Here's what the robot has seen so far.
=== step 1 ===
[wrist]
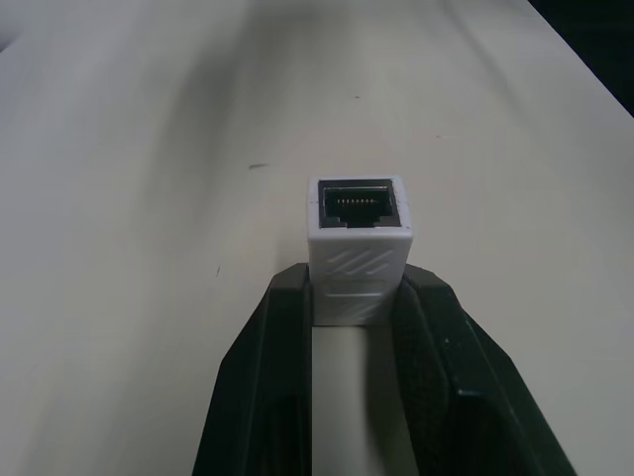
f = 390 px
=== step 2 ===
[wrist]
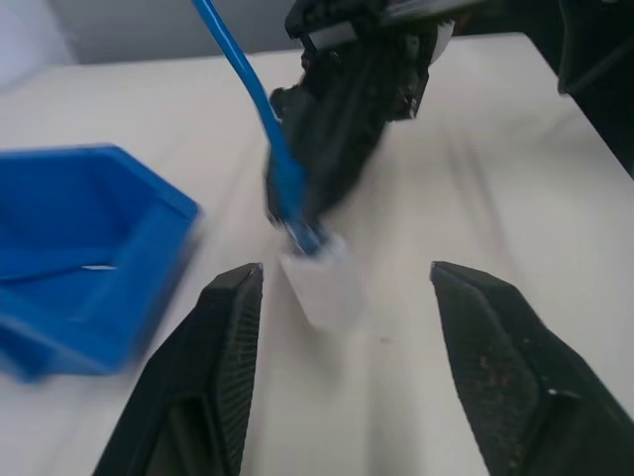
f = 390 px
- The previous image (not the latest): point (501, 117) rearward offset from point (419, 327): 10.2 cm
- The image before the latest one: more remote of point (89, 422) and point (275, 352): Point (89, 422)
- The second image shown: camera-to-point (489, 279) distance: 8.7 cm
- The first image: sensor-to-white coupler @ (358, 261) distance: 8.0 cm
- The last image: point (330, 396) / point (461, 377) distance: 11.8 cm
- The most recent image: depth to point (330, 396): 19.0 cm
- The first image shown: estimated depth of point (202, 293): 11.4 cm
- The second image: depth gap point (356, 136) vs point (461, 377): 6.0 cm
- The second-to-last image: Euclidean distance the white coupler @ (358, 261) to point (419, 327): 1.8 cm
